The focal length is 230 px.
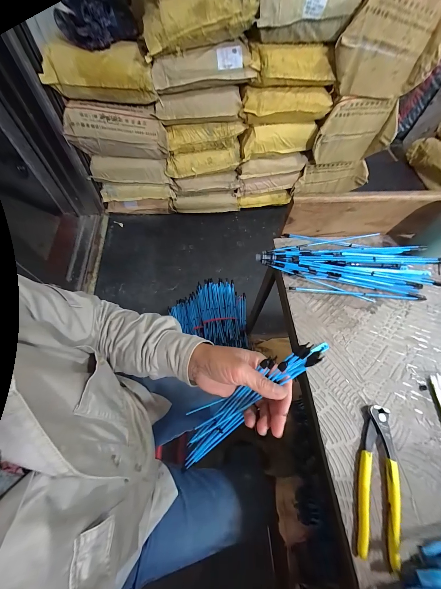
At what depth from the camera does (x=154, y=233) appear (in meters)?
1.457

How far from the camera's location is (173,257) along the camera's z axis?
1.402 metres

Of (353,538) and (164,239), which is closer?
(353,538)

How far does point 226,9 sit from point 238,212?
844 millimetres

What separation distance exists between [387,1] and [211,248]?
45.14 inches

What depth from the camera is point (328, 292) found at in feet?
1.394

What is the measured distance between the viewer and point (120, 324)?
33.5cm

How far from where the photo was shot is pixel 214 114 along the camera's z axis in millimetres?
1130

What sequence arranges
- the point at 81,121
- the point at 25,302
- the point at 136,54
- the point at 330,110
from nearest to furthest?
the point at 25,302
the point at 136,54
the point at 81,121
the point at 330,110

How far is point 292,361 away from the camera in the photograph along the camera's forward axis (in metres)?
0.274

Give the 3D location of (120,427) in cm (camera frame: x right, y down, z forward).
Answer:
(-12.5, 16.7, 28.6)

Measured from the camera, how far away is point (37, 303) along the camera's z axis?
0.229 meters

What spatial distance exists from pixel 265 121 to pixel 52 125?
3.184 ft

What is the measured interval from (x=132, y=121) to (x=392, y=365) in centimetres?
131.3

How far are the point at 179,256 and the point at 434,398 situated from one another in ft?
4.089

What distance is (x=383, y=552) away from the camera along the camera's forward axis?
264 millimetres

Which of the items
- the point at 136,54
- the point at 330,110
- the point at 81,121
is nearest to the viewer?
the point at 136,54

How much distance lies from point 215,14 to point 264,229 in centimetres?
91.0

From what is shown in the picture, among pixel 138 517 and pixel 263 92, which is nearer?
pixel 138 517

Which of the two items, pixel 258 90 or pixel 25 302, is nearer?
pixel 25 302

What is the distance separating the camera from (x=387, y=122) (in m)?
1.146

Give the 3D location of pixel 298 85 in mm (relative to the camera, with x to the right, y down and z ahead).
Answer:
(351, -937, 1026)

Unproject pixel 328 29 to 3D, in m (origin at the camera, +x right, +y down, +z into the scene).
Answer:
(0.422, -1.032, 0.891)
